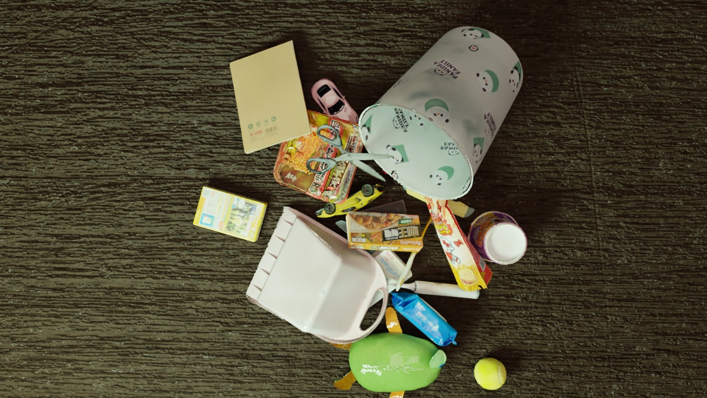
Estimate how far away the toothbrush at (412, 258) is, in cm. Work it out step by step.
Edge pixels: (432, 218), (396, 291)
True span parallel to the image plane ≈ 17.0 cm
Apparent span = √((432 − 396)² + (291 − 218)²) = 81 px
Focal length ≈ 510 px
Depth = focal length × true span ÷ apparent span = 510 × 17.0 ÷ 81 = 107.0 cm
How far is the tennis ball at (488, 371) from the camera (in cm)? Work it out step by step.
Edge pixels: (473, 373), (506, 373)
True span parallel to the image plane ≈ 7.0 cm
Apparent span = 506 − 473 = 33 px
Depth = focal length × true span ÷ apparent span = 510 × 7.0 ÷ 33 = 108.2 cm
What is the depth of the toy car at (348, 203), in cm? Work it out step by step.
Edge pixels: (320, 217), (383, 186)
True span parallel to the image plane ≈ 14.7 cm
Apparent span = √((383 − 320)² + (217 − 186)²) = 70 px
Depth = focal length × true span ÷ apparent span = 510 × 14.7 ÷ 70 = 107.1 cm
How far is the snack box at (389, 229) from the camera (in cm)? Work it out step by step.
Edge pixels: (347, 229), (421, 234)
True span parallel to the image plane ≈ 15.1 cm
Apparent span = √((421 − 347)² + (234 − 229)²) = 74 px
Depth = focal length × true span ÷ apparent span = 510 × 15.1 ÷ 74 = 104.1 cm
